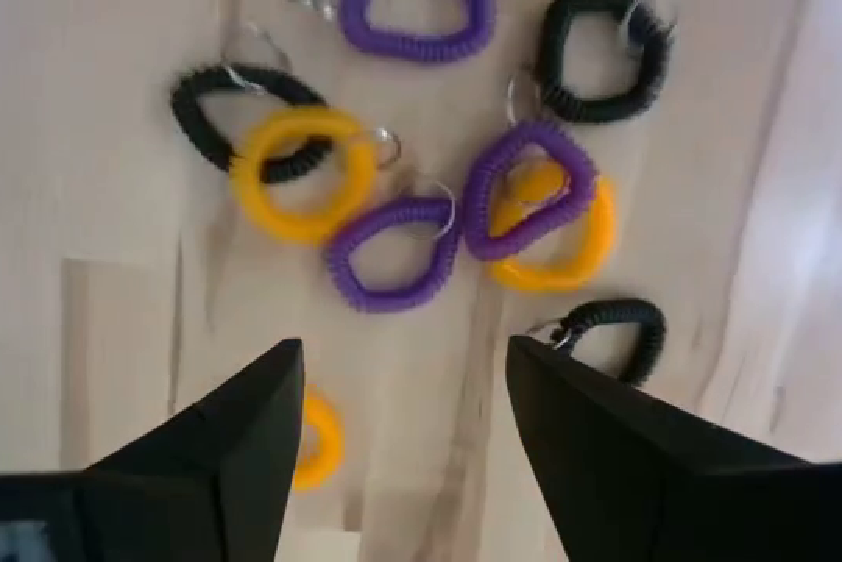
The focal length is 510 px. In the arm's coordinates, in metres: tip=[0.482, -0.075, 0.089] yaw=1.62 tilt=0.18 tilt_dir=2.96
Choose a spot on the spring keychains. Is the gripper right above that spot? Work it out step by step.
Spring keychains: at (393, 248)
Spot straight below the gripper: (383, 283)
Error right in the picture ≈ 0.004 m
Error up in the picture ≈ 0.013 m
Picture right, in the arm's axes = (cos(yaw), sin(yaw)) = (cos(1.62), sin(1.62)) = (-0.049, 0.999)
Picture up, in the arm's axes = (-sin(yaw), cos(yaw)) = (-0.999, -0.049)
Move = error right · picture right + error up · picture up = 0.004 · (-0.049, 0.999) + 0.013 · (-0.999, -0.049) = (-0.013, 0.003) m
Target = tip + move = (0.482, -0.075) + (-0.013, 0.003) = (0.469, -0.072) m
Length of the move = √((-0.013)² + 0.003²) = 0.013 m
Lined up (within 0.02 m)? 0.013 < 0.02, so yes
